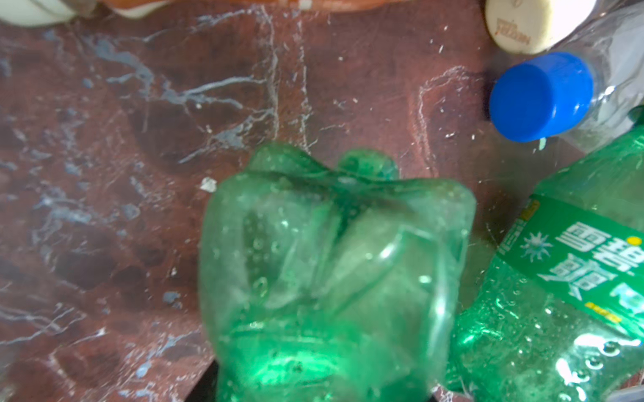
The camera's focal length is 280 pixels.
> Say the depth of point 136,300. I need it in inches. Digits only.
4.4
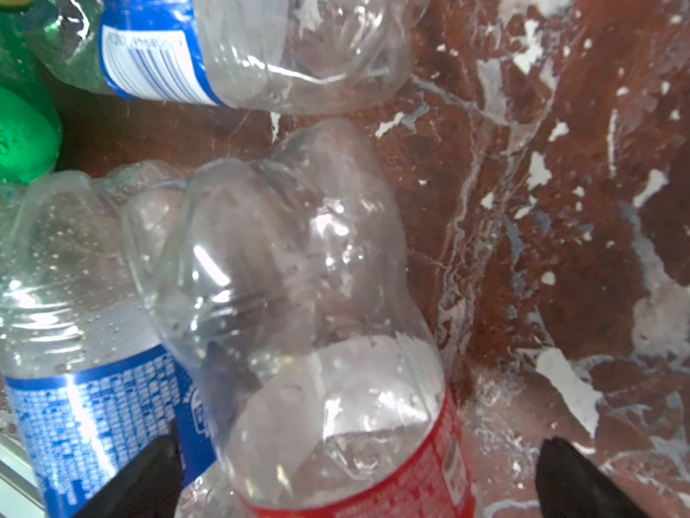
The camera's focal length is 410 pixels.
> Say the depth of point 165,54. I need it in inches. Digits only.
3.9
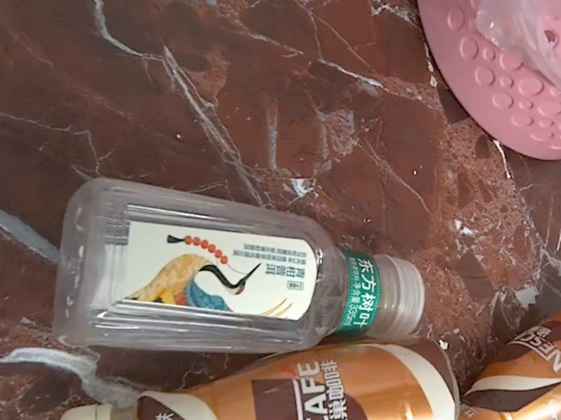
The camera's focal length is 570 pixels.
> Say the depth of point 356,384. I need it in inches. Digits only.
9.5
